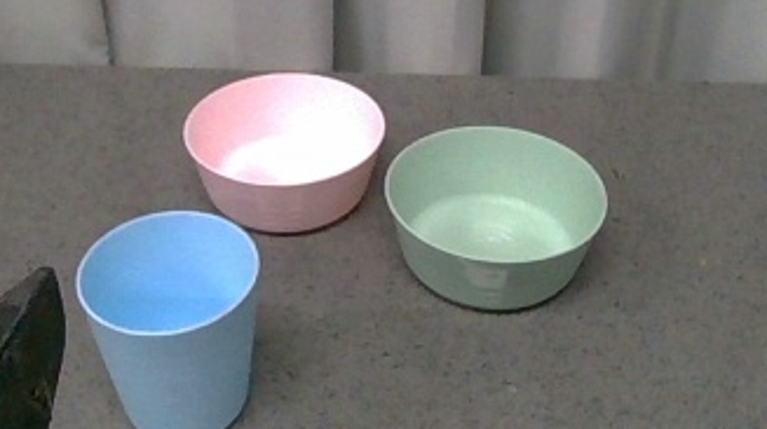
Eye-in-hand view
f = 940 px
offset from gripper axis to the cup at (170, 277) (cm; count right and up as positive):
-9.5, -23.2
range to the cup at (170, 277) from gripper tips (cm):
36.2
